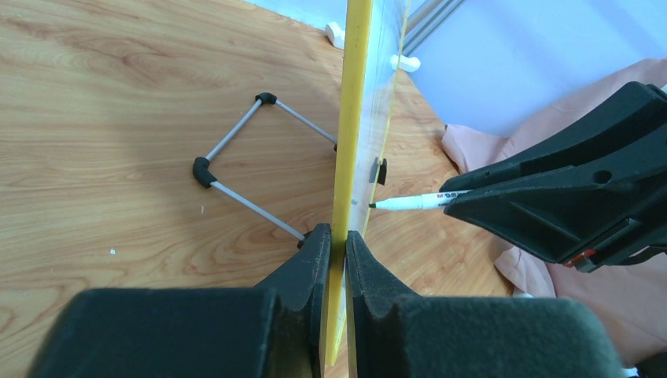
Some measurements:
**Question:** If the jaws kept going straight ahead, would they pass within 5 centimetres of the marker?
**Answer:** No

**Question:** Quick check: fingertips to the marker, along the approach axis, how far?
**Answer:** Close to 5.0 centimetres.

